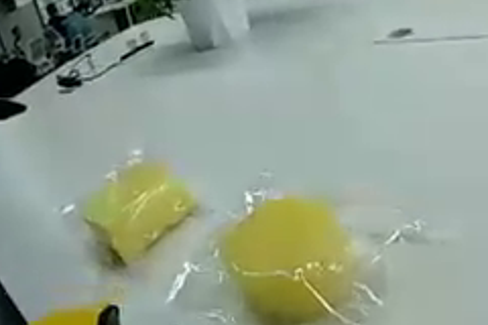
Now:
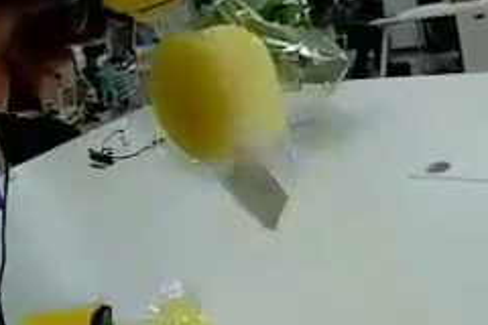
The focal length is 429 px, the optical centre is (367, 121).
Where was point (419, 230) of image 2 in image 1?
[385, 82]
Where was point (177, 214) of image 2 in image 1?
[144, 109]
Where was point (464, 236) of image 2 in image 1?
[431, 83]
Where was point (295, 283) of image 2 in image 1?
[260, 141]
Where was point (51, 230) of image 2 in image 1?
[23, 153]
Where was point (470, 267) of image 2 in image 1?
[439, 106]
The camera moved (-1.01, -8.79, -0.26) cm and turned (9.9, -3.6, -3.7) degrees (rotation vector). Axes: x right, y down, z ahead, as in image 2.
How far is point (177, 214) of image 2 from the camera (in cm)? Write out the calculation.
Match in image 1: (144, 109)
Lens distortion: too large to triangulate
Estimated depth ~ 67.2 cm
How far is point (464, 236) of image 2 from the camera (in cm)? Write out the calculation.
Match in image 1: (431, 83)
Lens distortion: too large to triangulate
Estimated depth ~ 47.1 cm
